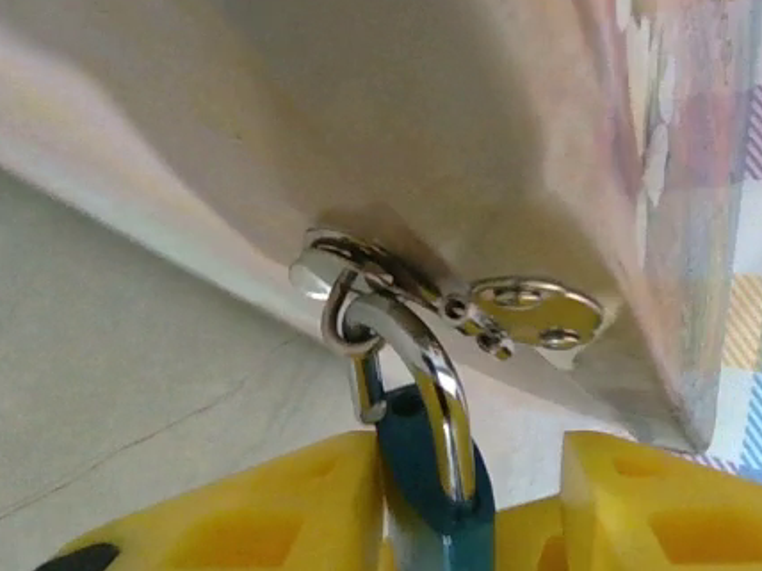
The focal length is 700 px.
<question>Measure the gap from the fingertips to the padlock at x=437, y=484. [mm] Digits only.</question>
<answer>8</answer>
